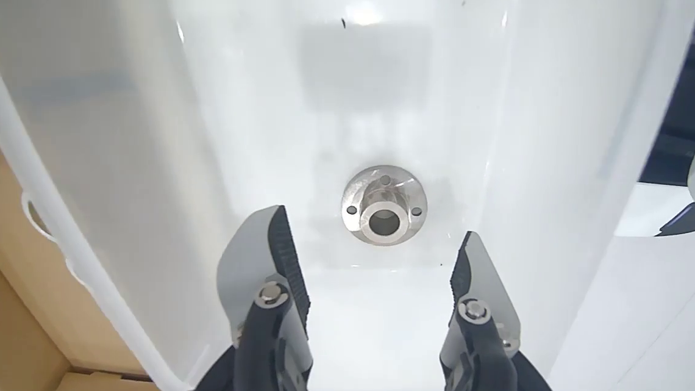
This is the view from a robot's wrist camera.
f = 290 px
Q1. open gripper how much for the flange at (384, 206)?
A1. The flange at (384, 206): about 5.5 cm.

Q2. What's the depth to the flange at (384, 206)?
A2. About 17.3 cm.

